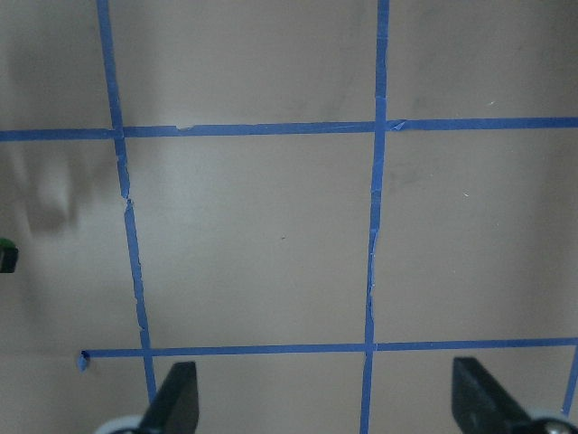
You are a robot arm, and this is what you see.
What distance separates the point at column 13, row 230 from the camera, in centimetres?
approximately 41.3 centimetres

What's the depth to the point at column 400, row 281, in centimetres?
approximately 43.5 centimetres

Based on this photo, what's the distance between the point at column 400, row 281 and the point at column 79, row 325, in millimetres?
approximately 341 millimetres

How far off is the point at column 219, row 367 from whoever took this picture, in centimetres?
approximately 46.3 centimetres

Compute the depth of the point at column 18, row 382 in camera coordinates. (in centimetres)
approximately 46.5 centimetres

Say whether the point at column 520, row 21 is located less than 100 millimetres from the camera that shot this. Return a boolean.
false

